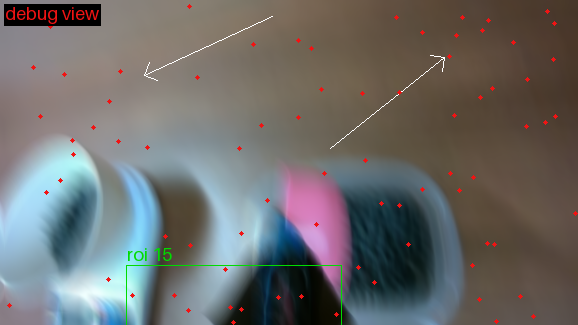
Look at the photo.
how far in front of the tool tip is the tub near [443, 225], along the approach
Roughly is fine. 10 cm
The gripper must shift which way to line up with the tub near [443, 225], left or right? right
